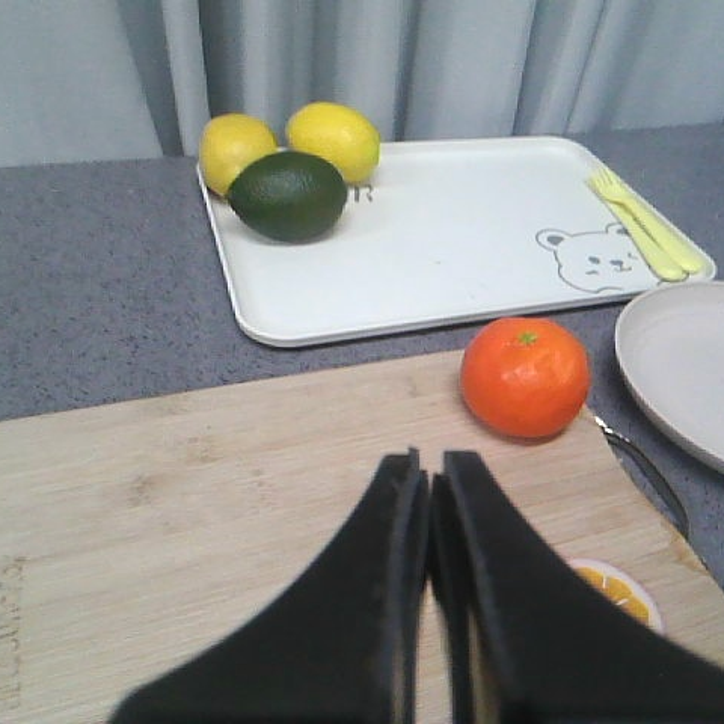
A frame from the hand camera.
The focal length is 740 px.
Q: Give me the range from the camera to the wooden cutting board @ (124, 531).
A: Roughly 33.8 cm
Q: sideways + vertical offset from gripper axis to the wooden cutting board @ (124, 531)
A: Left by 13.5 cm, down by 13.1 cm
